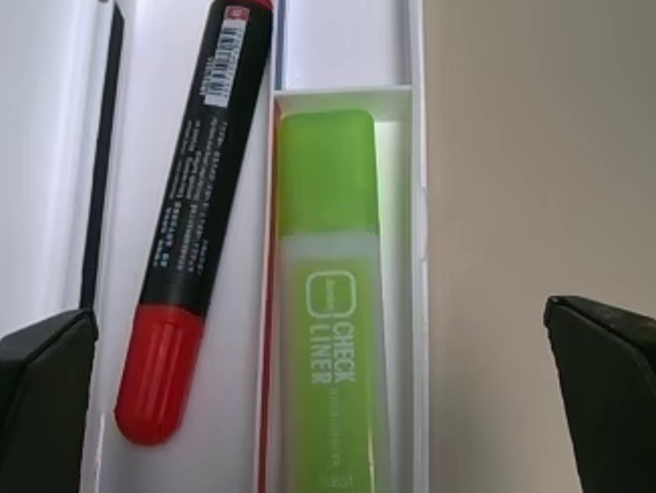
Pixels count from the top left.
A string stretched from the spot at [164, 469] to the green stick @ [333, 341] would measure 0.05 m.
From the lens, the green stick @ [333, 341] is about 0.19 m away.
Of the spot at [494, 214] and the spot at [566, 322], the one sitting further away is the spot at [494, 214].
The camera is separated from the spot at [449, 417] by 0.19 m.
